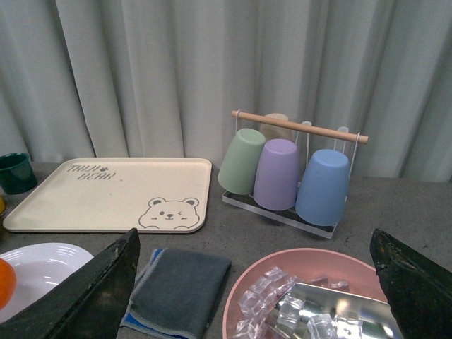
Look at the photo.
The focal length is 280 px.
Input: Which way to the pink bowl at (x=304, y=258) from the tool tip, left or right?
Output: Right
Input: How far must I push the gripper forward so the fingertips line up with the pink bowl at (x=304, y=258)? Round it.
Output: 17 cm
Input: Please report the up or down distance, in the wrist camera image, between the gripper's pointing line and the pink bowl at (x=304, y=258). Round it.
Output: Down by 19 cm
